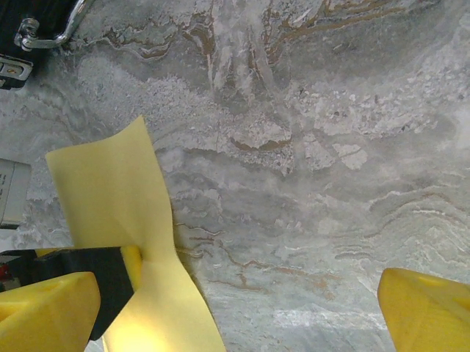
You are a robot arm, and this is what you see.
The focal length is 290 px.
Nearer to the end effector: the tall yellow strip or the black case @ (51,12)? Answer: tall yellow strip
